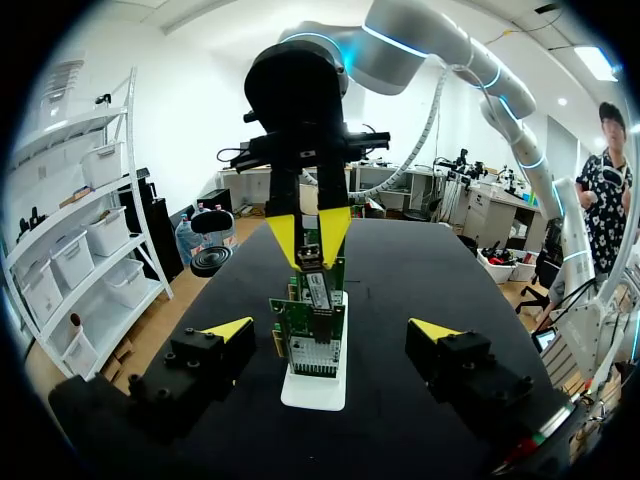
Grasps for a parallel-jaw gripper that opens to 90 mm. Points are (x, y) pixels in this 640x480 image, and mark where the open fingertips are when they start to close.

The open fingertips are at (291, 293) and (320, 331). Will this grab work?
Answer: Yes

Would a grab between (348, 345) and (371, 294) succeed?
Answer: No

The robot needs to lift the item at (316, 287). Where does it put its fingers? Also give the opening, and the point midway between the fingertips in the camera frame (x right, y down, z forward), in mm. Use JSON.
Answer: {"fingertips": [[258, 298], [355, 311]], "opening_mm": 81, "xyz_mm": [-20, 48, 161]}

